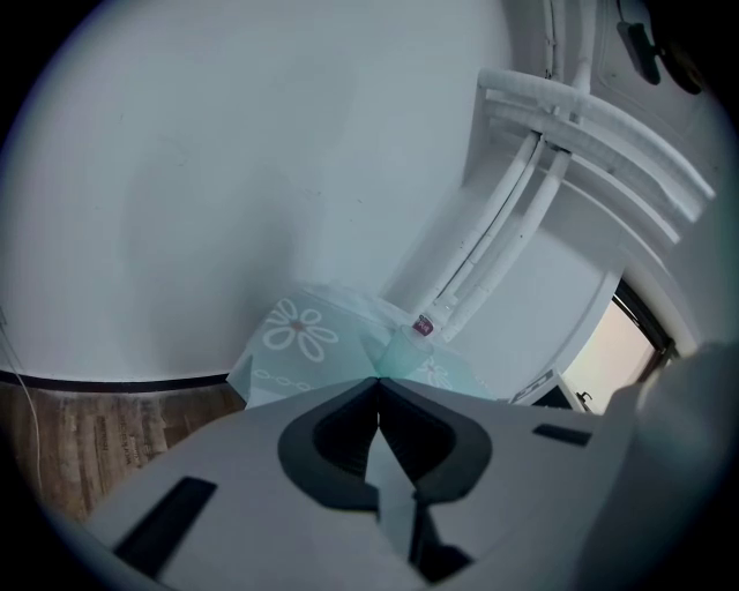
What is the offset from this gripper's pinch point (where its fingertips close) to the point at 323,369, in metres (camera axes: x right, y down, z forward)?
(-0.082, 0.063, 0.143)

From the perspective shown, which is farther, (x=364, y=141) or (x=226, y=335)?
(x=226, y=335)

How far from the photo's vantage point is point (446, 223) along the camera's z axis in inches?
38.70

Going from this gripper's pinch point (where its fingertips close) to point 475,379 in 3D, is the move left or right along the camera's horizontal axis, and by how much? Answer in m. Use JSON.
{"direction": "right", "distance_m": 0.386}

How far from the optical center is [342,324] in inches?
15.49

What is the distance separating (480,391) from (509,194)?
2.939 feet

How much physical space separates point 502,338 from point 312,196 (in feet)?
3.48

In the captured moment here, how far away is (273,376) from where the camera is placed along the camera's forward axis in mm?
192

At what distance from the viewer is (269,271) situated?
1.735ft

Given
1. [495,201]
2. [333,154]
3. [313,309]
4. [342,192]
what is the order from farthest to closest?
1. [495,201]
2. [342,192]
3. [333,154]
4. [313,309]

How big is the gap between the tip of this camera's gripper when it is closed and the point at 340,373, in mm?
182

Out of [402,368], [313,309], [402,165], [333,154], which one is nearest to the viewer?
[402,368]

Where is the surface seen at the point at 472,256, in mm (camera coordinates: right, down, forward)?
(477, -181, 745)

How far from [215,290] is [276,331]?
37.1 centimetres

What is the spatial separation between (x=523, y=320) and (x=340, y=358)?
3.110ft

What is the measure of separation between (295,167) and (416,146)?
1.651ft

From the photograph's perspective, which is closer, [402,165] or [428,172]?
[402,165]

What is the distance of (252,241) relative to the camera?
43.3cm

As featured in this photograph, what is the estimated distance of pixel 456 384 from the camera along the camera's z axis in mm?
450

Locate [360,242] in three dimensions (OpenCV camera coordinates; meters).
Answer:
(-0.047, -0.226, 0.733)

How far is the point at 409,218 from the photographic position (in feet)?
2.74

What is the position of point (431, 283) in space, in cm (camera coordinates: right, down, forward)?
(29.9, -5.9, 84.7)

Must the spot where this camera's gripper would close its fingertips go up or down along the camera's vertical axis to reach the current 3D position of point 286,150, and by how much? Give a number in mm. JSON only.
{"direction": "up", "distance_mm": 426}

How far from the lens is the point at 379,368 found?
1.038 feet

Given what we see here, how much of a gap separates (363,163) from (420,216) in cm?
48.4

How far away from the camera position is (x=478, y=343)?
2.724 feet
